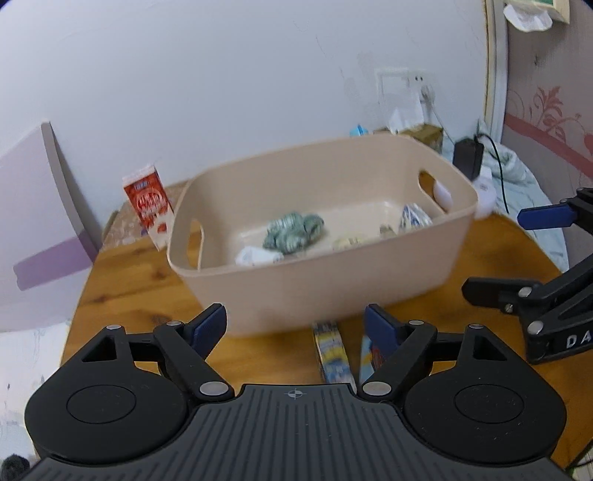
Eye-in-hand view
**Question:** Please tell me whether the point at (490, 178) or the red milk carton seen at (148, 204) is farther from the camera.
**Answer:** The point at (490, 178).

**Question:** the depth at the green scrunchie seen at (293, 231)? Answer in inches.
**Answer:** 13.4 inches.

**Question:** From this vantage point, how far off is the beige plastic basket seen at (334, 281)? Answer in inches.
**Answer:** 8.6 inches.

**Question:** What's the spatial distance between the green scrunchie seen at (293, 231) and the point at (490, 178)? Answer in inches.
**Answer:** 19.5 inches.

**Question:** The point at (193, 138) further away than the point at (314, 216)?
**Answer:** Yes.

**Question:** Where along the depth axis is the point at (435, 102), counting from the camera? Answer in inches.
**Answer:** 23.6 inches.

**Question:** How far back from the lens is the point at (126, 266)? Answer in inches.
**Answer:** 15.9 inches.

